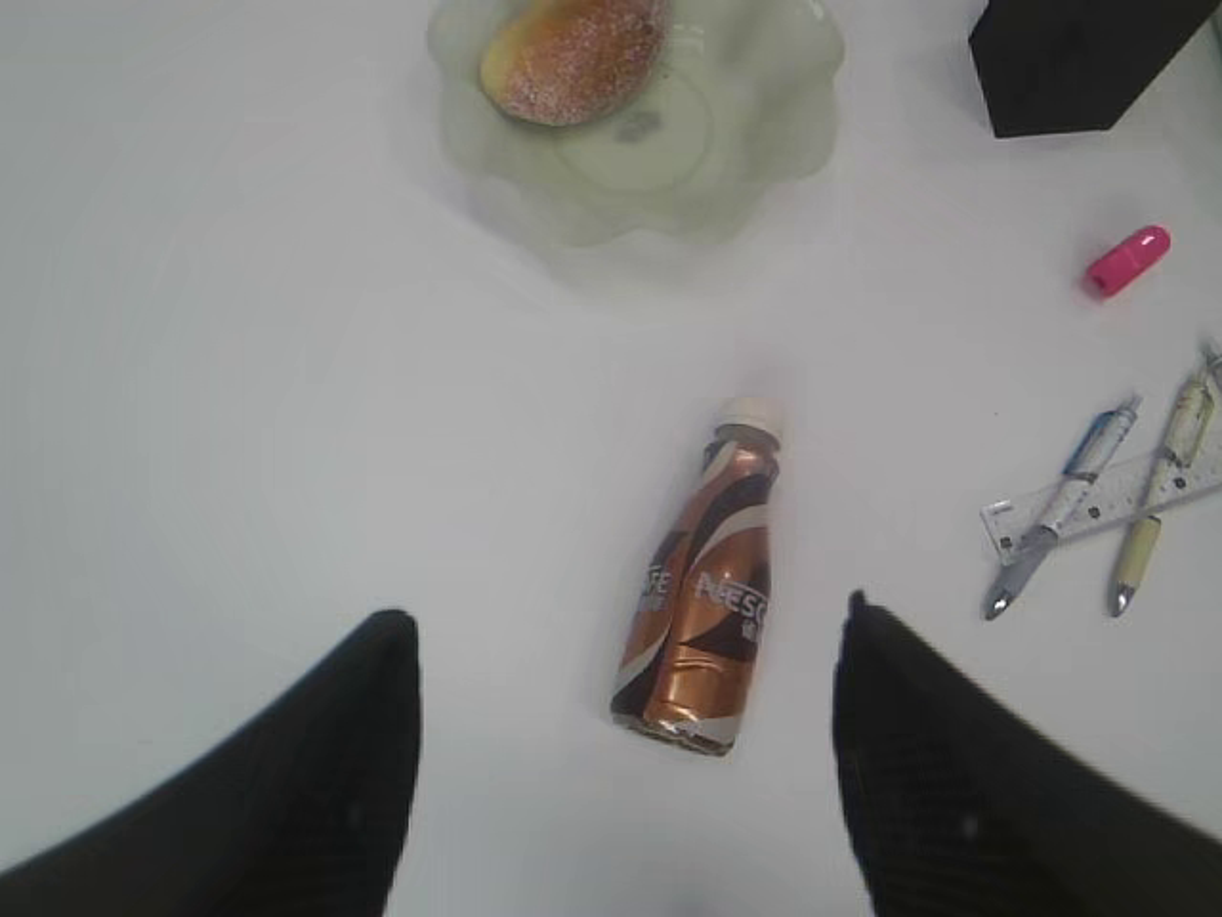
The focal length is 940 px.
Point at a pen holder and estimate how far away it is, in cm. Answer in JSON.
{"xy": [1081, 67], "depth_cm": 50.1}
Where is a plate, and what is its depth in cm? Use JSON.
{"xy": [764, 153], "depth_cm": 51.3}
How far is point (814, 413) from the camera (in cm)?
49.2
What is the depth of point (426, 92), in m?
0.541
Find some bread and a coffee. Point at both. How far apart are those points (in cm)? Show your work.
Bread: at (568, 54), depth ≈ 48.6 cm
Coffee: at (701, 621), depth ≈ 40.1 cm
Offset across the image ≈ 28.1 cm
Depth offset = 48.6 - 40.1 = 8.5 cm
Straight-line distance = sqrt(offset across the image^2 + depth offset^2) = sqrt(28.1^2 + 8.5^2) = 29.4 cm
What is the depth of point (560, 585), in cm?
45.9
